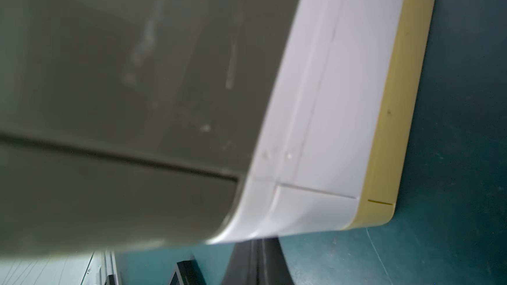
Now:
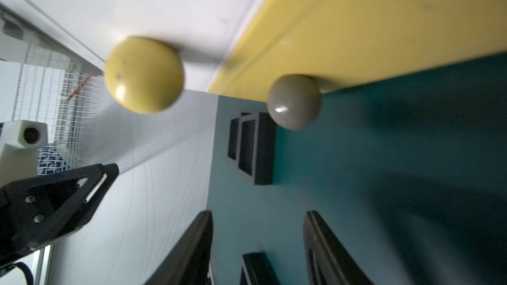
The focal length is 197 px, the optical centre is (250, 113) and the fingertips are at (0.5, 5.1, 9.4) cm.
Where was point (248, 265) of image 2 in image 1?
[180, 271]
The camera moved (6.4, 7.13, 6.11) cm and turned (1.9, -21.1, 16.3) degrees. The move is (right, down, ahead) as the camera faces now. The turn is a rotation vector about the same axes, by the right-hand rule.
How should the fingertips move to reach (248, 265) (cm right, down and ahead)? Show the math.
Same point in image 1: (180, 271)
Lens distortion: small, but non-square pixels can throw off triangulation
Estimated depth ≈ 18.8 cm
Right of the camera ≈ -0.2 cm
Down from the camera ≈ 13.6 cm
From the fingertips = (right, down, depth) − fingertips = (-0.2, 13.6, 18.8) − (0.5, 5.1, 9.4) = (-0.7, 8.5, 9.4) cm
If I closed now, would that point be between the fingertips? no
